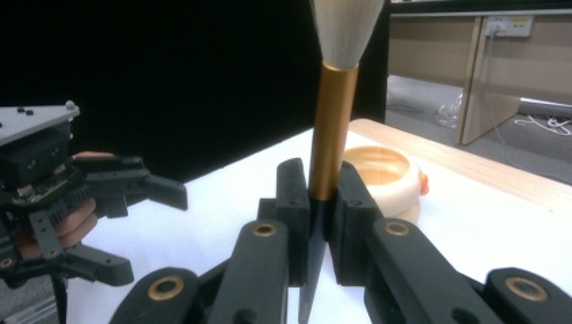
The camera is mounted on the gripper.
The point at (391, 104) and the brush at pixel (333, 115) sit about 252.1 centimetres from each other.
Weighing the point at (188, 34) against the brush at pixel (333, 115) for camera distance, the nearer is the brush at pixel (333, 115).
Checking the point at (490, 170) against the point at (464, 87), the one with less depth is the point at (490, 170).
